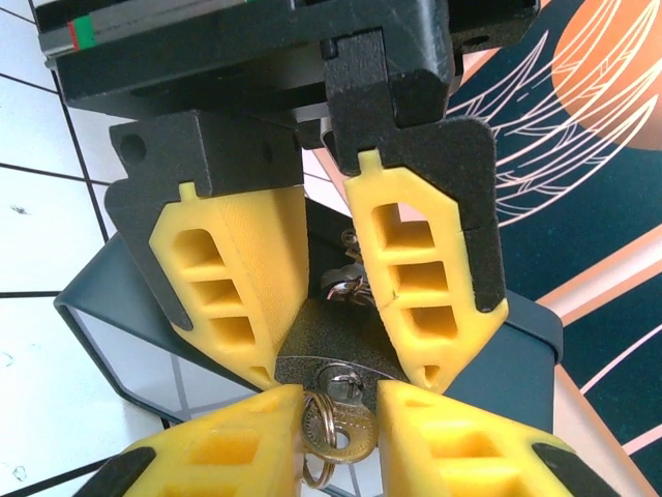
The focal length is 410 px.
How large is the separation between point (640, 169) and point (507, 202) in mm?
149

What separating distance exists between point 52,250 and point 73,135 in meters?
0.123

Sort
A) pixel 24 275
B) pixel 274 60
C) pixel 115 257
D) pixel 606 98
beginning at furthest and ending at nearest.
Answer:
pixel 606 98 → pixel 24 275 → pixel 115 257 → pixel 274 60

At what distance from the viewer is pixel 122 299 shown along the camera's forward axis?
12.1cm

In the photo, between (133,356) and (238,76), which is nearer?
(238,76)

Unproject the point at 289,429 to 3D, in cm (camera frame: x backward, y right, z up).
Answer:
(-7.0, -0.7, -3.0)

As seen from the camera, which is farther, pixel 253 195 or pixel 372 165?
pixel 253 195

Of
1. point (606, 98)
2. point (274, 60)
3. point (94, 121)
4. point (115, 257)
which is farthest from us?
point (606, 98)

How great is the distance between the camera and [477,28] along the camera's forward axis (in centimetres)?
7.8

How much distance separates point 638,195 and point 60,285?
574 mm

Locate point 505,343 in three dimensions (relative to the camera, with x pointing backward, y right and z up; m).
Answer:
(-0.146, 0.063, -0.032)

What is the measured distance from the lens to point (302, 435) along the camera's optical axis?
3.46 inches

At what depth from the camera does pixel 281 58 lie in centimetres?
6.7

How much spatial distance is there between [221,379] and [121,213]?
67 mm

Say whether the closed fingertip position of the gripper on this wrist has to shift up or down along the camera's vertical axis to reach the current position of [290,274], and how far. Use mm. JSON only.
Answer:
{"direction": "up", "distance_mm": 29}

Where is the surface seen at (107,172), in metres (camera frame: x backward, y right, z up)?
(-0.324, -0.178, 0.064)

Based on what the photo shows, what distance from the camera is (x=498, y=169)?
0.560 meters

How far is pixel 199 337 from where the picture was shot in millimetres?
100

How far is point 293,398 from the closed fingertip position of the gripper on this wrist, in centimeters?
1.7

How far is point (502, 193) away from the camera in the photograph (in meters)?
0.555

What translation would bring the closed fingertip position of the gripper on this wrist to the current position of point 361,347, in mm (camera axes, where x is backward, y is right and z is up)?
(-7, 5, 11)

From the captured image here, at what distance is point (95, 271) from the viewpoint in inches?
4.92

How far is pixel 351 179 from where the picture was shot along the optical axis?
71 millimetres

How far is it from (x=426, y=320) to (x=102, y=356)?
0.125m

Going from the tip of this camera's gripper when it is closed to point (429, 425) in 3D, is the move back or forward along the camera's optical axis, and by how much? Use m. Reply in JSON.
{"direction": "back", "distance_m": 0.023}

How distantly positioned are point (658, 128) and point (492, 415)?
1.806 ft

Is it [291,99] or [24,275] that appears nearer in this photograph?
[291,99]
